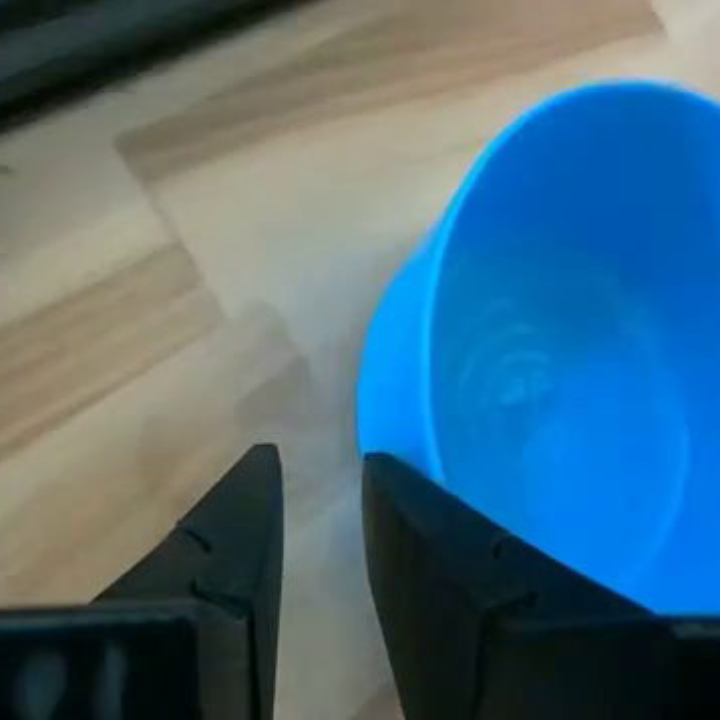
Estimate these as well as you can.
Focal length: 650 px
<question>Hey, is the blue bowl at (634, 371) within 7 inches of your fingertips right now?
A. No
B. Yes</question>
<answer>B. Yes</answer>
